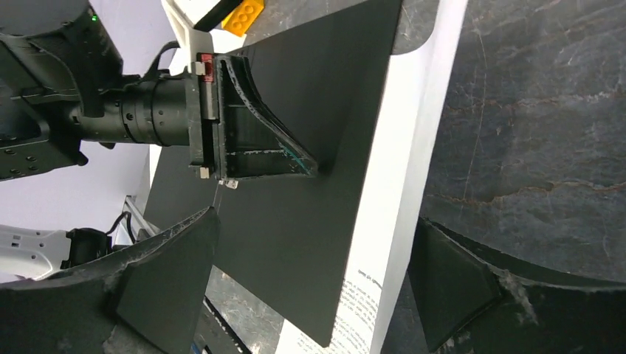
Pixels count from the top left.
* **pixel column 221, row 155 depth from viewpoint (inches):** 10.1
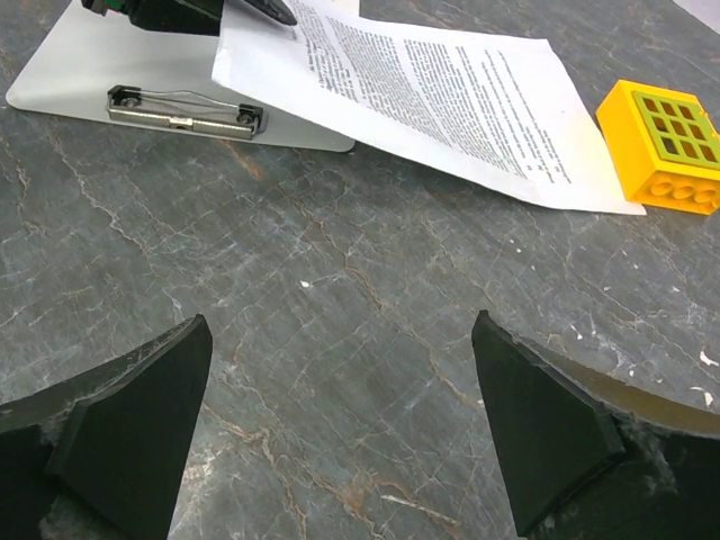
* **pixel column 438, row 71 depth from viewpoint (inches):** 15.2
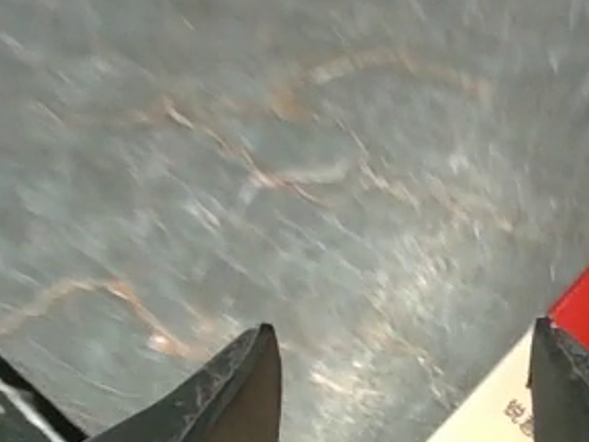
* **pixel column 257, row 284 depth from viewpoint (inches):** 11.6
